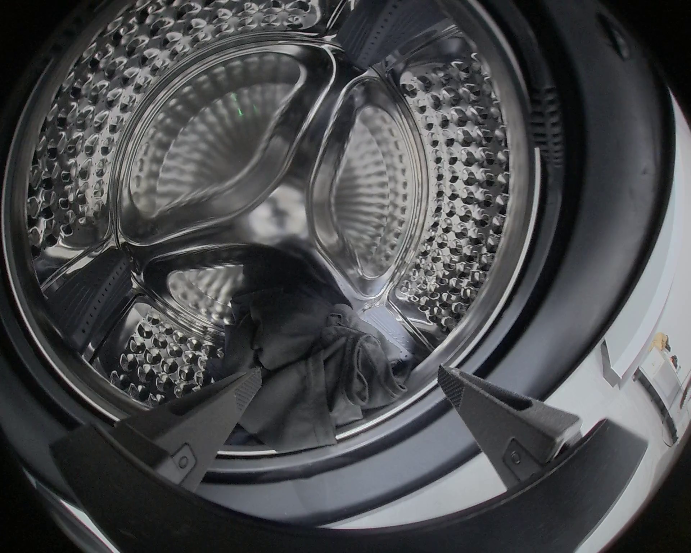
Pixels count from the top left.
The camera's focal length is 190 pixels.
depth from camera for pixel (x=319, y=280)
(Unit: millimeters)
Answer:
Somewhere near 307 millimeters.
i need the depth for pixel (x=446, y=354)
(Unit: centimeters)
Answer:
Looks like 16.0 centimeters.
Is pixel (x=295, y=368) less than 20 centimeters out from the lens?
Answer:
yes
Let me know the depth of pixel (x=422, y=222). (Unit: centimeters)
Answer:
Roughly 31.4 centimeters.
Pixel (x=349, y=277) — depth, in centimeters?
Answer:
Around 33.8 centimeters.
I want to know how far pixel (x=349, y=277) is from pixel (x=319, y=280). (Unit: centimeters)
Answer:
I'd say 6.1 centimeters.
